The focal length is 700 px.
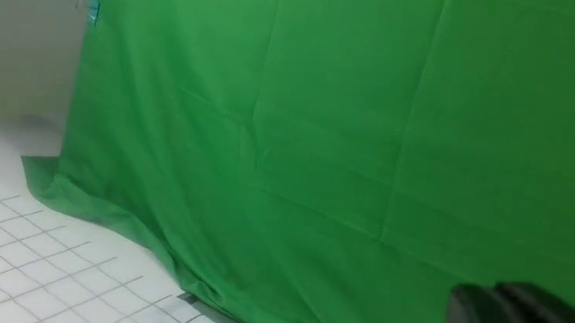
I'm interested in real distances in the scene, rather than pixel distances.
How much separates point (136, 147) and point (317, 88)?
0.970 feet

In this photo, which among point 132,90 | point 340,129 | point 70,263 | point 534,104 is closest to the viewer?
point 534,104

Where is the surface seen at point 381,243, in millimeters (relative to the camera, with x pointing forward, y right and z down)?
(734, 98, 85)

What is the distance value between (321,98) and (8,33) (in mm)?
1290

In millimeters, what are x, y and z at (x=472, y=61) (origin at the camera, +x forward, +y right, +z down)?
(651, 169, -92)

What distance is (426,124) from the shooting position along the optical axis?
2.253 feet

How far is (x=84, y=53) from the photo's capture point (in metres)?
0.973

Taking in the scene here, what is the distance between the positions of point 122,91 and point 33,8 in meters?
1.001

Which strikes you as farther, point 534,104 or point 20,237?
point 20,237

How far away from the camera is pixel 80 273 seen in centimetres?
81.6

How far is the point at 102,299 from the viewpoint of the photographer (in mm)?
779

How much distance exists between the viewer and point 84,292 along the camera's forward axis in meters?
0.782

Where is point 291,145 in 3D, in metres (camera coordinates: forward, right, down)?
(0.779, 0.005, -0.018)

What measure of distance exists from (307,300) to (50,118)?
2.210 ft

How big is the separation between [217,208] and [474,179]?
31.7cm

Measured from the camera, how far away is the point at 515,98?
0.635 meters

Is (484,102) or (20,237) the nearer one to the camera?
(484,102)

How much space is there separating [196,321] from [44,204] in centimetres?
30.2

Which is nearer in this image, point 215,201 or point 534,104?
point 534,104

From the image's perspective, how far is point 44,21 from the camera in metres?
1.815

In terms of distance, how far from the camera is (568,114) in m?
0.612

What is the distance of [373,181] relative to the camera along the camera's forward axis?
72.9 centimetres

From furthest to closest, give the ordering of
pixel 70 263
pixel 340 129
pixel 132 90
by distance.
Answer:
pixel 132 90 → pixel 70 263 → pixel 340 129
